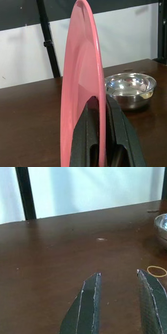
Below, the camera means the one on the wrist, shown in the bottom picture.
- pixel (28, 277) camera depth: 39.7 centimeters
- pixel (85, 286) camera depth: 9.3 centimeters
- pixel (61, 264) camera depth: 43.3 centimeters
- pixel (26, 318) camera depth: 30.5 centimeters
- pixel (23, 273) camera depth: 41.1 centimeters
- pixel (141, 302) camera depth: 9.4 centimeters
